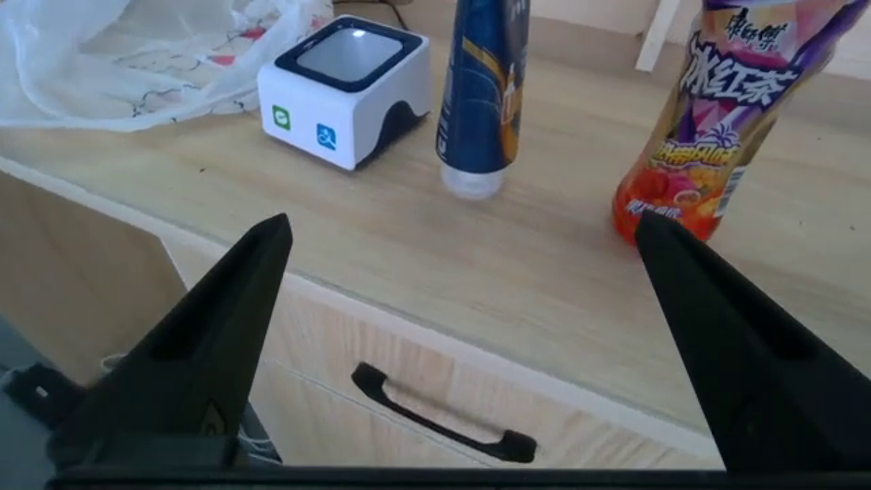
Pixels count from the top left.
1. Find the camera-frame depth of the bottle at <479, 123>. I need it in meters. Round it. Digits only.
0.27
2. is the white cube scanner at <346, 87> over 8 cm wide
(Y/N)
Y
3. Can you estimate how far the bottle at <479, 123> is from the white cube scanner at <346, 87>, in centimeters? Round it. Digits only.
11
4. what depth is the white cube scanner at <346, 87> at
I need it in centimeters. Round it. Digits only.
32
